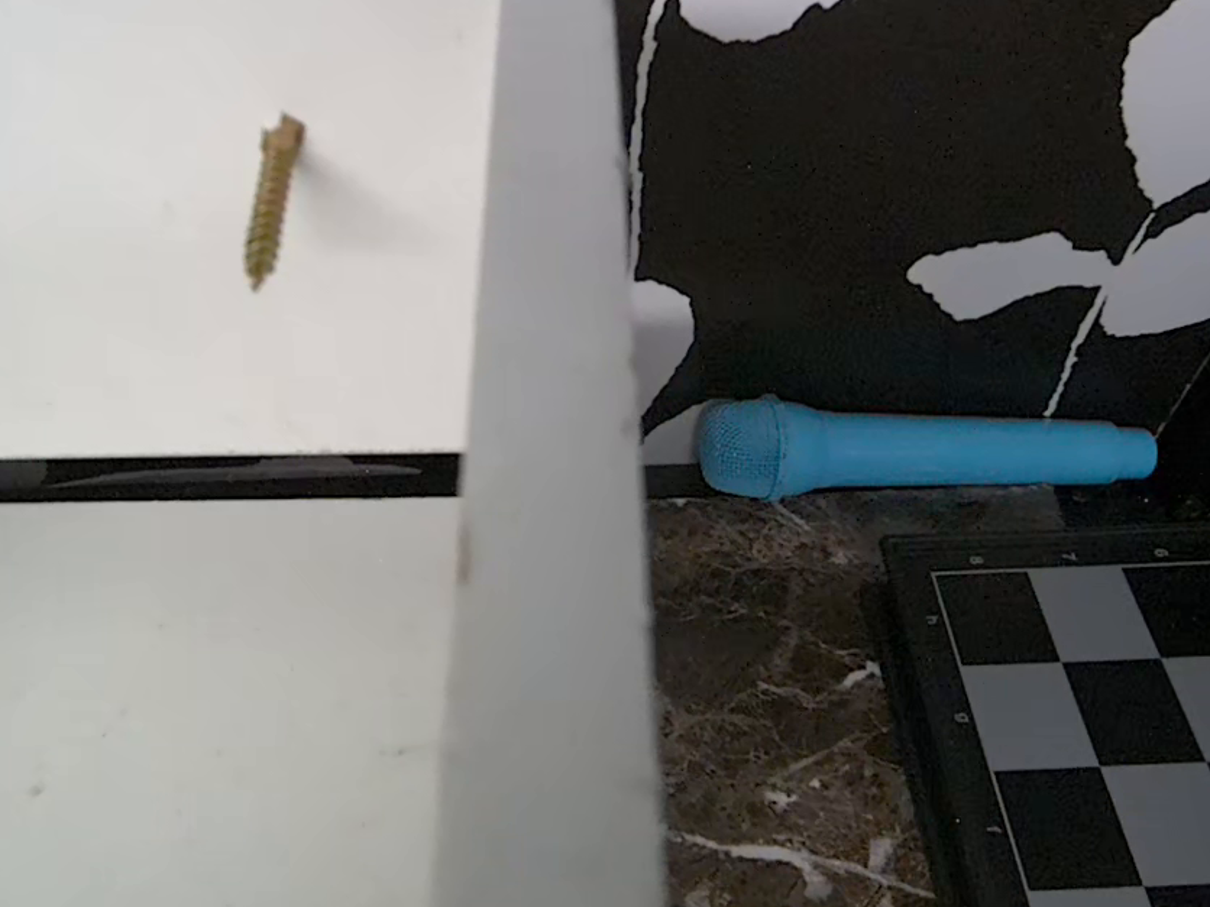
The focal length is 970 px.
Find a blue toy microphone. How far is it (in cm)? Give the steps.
Pixel: (764, 446)
Edge pixels: (696, 447), (1155, 447)
Span in the image = 1155 - 696 = 459 px
Real span ≈ 23.7 cm
Distance = focal length · real span / span in the image = 970 · 23.7 / 459 = 50.1 cm
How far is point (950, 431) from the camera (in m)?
0.487
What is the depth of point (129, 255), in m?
0.138
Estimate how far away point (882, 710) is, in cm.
42.1
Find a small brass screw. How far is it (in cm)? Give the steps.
Pixel: (282, 138)
Edge pixels: (250, 283), (287, 115)
Span in the image = √((287 - 250)² + (283 - 115)²) = 172 px
Real span ≈ 2.0 cm
Distance = focal length · real span / span in the image = 970 · 2.0 / 172 = 11.3 cm
